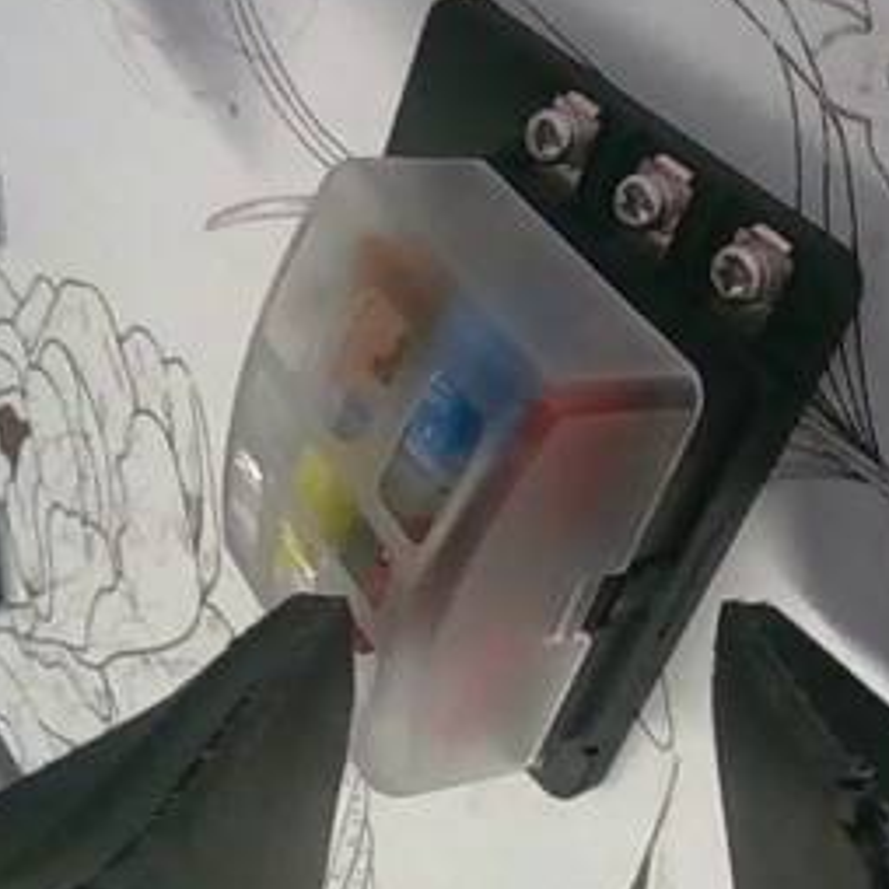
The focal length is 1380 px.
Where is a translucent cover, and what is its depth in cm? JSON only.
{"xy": [460, 418], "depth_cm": 13.8}
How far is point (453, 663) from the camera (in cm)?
15.0
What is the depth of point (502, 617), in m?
0.148
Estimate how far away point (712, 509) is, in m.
0.155
